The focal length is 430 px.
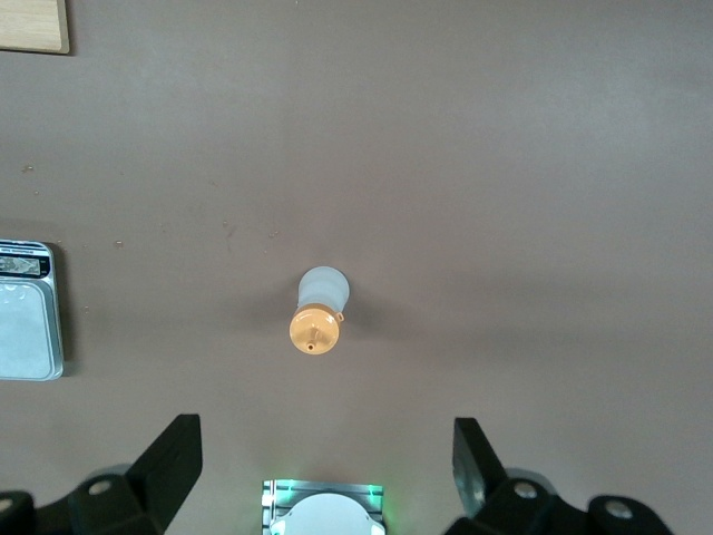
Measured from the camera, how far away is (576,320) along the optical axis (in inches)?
24.87

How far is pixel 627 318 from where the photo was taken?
0.63 metres

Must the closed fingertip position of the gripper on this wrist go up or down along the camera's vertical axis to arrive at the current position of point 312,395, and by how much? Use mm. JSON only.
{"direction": "down", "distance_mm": 132}

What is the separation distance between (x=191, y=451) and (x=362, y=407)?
1.787 ft

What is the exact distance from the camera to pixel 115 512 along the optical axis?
0.316 feet

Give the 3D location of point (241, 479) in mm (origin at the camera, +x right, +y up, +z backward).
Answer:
(-192, -341, -695)

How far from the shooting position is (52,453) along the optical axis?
67.6 centimetres

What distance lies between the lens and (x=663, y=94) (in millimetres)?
555

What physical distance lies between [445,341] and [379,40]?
41.8 cm

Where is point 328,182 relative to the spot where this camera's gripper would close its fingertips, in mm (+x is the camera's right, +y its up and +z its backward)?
(-31, 176, -413)

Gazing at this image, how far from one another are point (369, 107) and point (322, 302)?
26.2 centimetres

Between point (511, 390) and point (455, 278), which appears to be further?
point (511, 390)

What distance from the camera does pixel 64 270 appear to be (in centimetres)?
60.3

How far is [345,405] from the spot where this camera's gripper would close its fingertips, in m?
0.52

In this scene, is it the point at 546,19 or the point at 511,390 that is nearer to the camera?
the point at 546,19

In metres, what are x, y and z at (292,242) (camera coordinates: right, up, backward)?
(-0.092, 0.037, -0.597)

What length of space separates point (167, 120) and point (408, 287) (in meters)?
0.39

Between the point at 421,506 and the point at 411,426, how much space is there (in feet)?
0.51

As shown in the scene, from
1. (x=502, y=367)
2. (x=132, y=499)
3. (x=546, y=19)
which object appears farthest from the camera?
(x=502, y=367)

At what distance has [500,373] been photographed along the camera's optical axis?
65.2 cm

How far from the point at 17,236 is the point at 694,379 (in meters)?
1.01

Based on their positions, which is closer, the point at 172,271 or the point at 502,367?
the point at 172,271

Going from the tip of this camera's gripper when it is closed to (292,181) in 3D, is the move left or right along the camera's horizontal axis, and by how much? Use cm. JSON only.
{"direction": "left", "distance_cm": 7.8}

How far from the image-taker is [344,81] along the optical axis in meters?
0.55

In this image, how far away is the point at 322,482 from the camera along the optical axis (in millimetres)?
698

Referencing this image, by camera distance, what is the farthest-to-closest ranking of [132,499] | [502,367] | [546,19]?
[502,367] > [546,19] > [132,499]

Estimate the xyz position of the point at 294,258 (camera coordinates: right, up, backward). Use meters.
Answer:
(-0.090, 0.016, -0.603)
